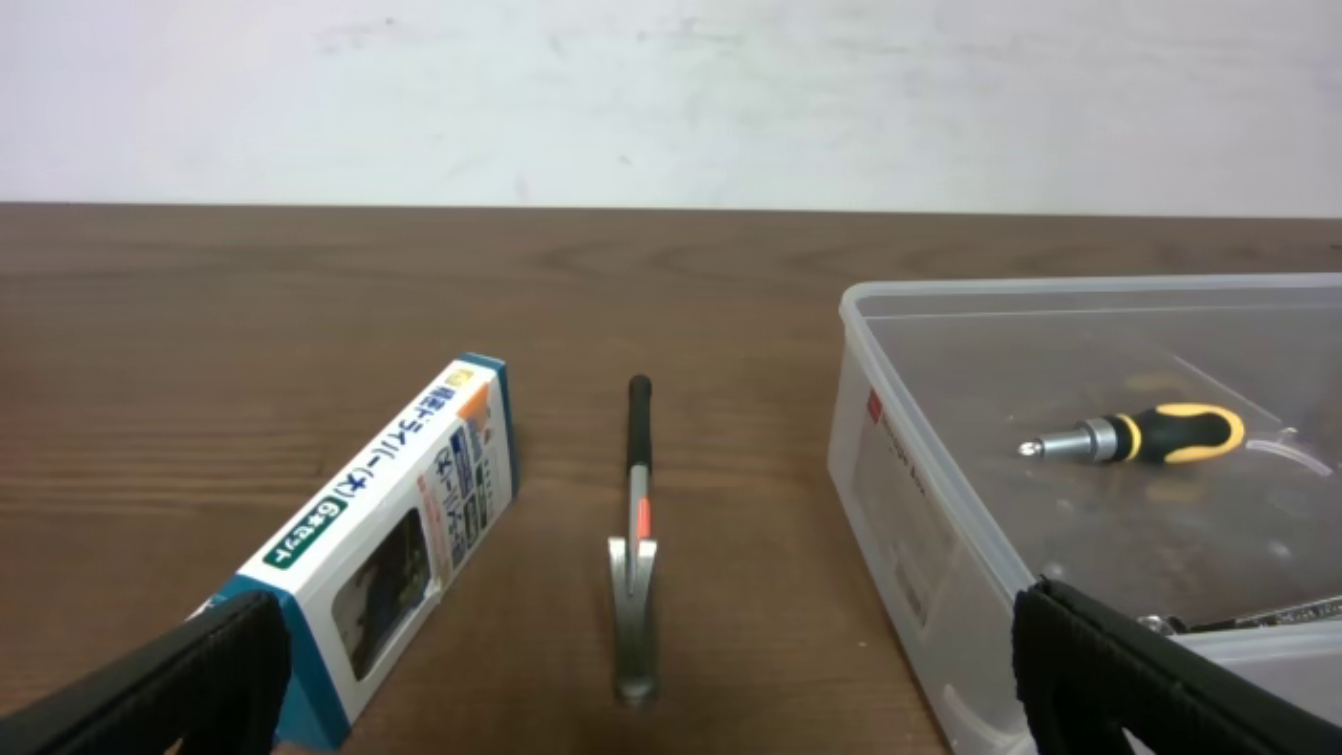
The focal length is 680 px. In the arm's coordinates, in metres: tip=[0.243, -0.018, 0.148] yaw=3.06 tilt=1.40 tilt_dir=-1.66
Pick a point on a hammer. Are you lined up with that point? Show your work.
Hammer: at (634, 548)
Spot straight below the gripper: below the image
Gap right in the image ~ -0.008 m
Gap up in the image ~ 0.100 m
Image right, in the arm's axes = (cos(yaw), sin(yaw)) = (cos(3.06), sin(3.06)) = (-0.997, 0.082)
Image up, in the arm's axes = (-sin(yaw), cos(yaw)) = (-0.082, -0.997)
Move = gap right * image right + gap up * image up = -0.008 * (-0.997, 0.082) + 0.100 * (-0.082, -0.997) = (0.000, -0.100) m
Target = tip + move = (0.243, -0.018) + (0.000, -0.100) = (0.243, -0.118) m
Length of the move = sqrt(0.000**2 + (-0.100)**2) = 0.100 m
Lined up (within 0.02 m)? 0.100 >= 0.02, so no
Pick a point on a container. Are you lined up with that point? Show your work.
Container: at (923, 527)
Spot straight below the gripper: below the image
Gap right in the image ~ 0.093 m
Gap up in the image ~ 0.106 m
Image right, in the arm's axes = (cos(yaw), sin(yaw)) = (cos(3.06), sin(3.06)) = (-0.997, 0.082)
Image up, in the arm's axes = (-sin(yaw), cos(yaw)) = (-0.082, -0.997)
Move = gap right * image right + gap up * image up = 0.093 * (-0.997, 0.082) + 0.106 * (-0.082, -0.997) = (-0.101, -0.098) m
Target = tip + move = (0.243, -0.018) + (-0.101, -0.098) = (0.142, -0.116) m
Length of the move = sqrt((-0.101)**2 + (-0.098)**2) = 0.141 m
Lined up (within 0.02 m)? 0.141 >= 0.02, so no
